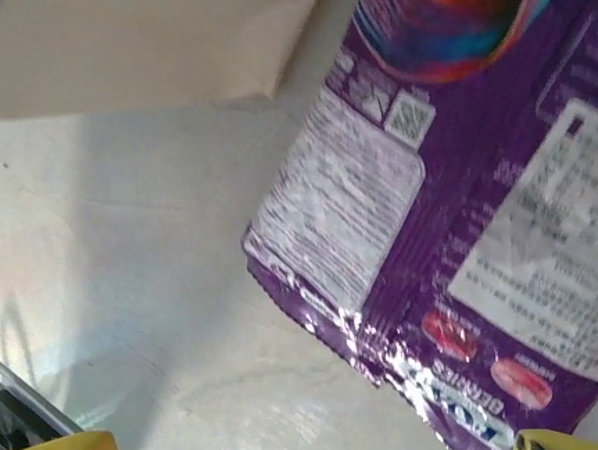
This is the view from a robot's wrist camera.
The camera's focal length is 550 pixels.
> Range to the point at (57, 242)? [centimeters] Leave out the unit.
32.1
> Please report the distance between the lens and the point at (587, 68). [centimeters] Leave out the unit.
12.2
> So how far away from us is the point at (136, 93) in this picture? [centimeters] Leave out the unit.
19.3
